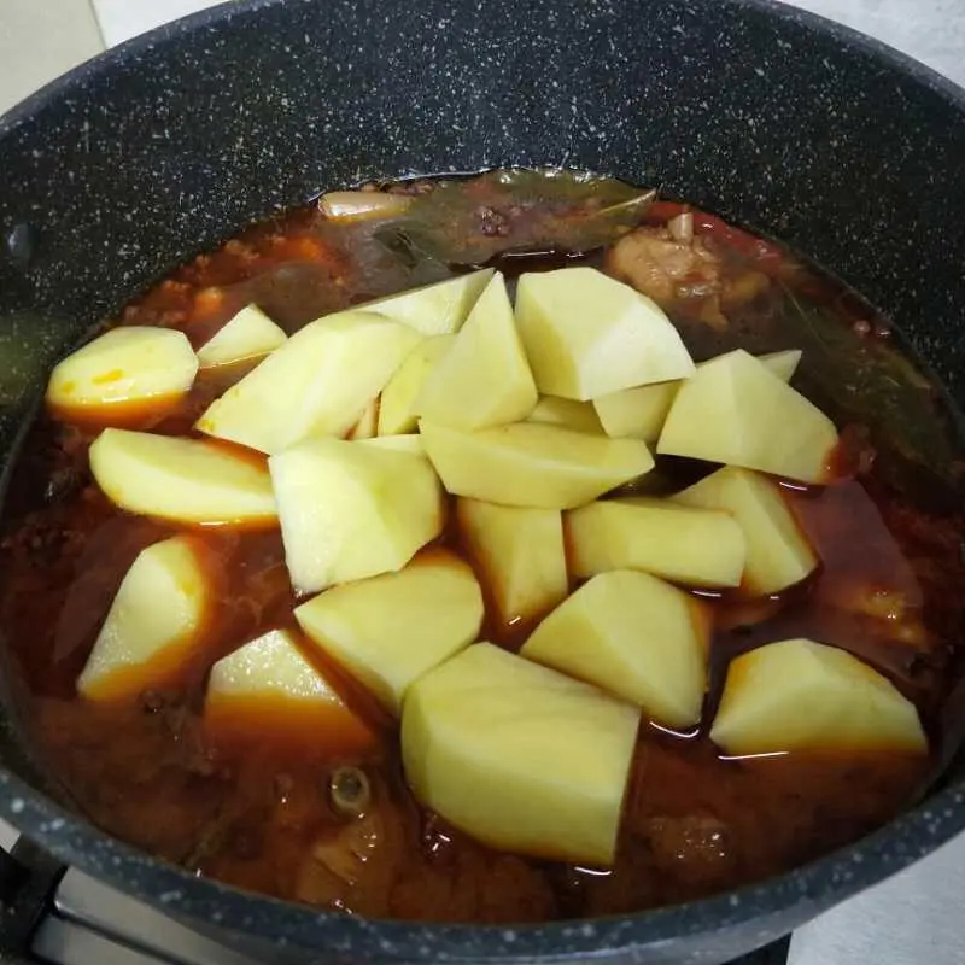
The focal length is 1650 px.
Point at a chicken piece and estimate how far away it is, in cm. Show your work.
Pixel: (670, 270)
Edges: (615, 244), (720, 293)
Size in the image = sqrt((720 - 615)^2 + (293 - 244)^2) = 116 px
True size: about 3.7 cm
Depth = focal length * true size / size in the image = 1650 * 3.7 / 116 = 52.6 cm
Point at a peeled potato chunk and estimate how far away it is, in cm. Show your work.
Pixel: (520, 754)
Edges: (409, 691), (619, 812)
Size in the image = sqrt((619 - 409)^2 + (812 - 691)^2) = 242 px
True size: about 5.5 cm
Depth = focal length * true size / size in the image = 1650 * 5.5 / 242 = 37.5 cm
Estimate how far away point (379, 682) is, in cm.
40.0
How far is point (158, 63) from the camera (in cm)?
50.7
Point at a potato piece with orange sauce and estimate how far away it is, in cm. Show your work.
Pixel: (812, 705)
Edges: (723, 695), (916, 714)
Size in the image = sqrt((916 - 723)^2 + (714 - 695)^2) = 194 px
True size: about 4.7 cm
Depth = focal length * true size / size in the image = 1650 * 4.7 / 194 = 40.0 cm
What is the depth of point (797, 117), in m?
0.524
